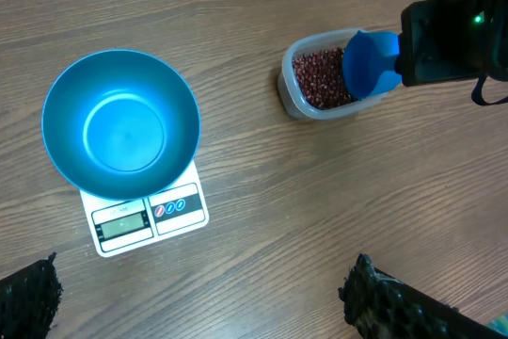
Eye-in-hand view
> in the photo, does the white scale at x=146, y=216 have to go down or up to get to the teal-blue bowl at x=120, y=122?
Up
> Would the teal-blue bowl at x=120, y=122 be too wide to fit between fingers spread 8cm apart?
Yes
